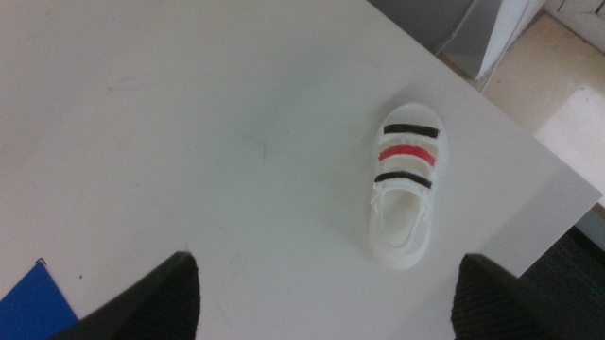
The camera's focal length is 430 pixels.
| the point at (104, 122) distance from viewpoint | 45 centimeters |
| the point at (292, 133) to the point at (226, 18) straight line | 14 centimeters |
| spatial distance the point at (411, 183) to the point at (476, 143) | 8 centimeters |
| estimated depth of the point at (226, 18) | 44 centimeters |
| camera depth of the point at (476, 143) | 35 centimeters |
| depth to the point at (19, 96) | 49 centimeters |
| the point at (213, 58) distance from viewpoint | 43 centimeters |
